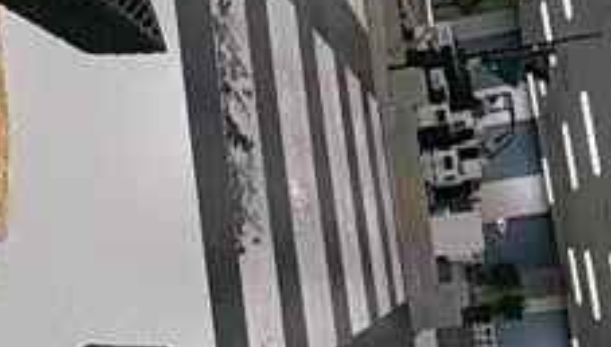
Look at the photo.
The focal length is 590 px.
**Question:** pixel [545, 205] or pixel [598, 76] nearer to camera
**Answer:** That's pixel [598, 76].

**Question:** 4 m — is pixel [192, 12] closer than that to the camera? (yes/no)
**Answer:** yes

**Question:** am i right that pixel [181, 111] is further from camera than pixel [57, 176]
(yes/no)
**Answer:** yes

**Question:** Work out how far pixel [375, 184] is from the camera's viewpoint.
**Answer:** Somewhere near 5.61 m.

**Question:** Measure pixel [192, 12] to pixel [598, 76], straight line.
**Answer:** Roughly 6.15 m.

